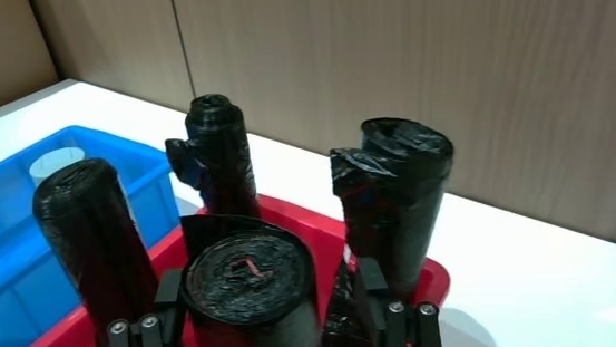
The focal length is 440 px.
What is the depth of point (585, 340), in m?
0.279
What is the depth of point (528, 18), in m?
0.308
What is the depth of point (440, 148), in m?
0.200
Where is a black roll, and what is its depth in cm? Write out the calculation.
Pixel: (213, 162)
Edges: (172, 165), (249, 152)
Apparent span = sqrt((249 - 172)**2 + (165 - 152)**2) = 78 px
Physical span ~ 5.2 cm
Distance from the camera = focal length * physical span / apparent span = 440 * 5.2 / 78 = 29.3 cm
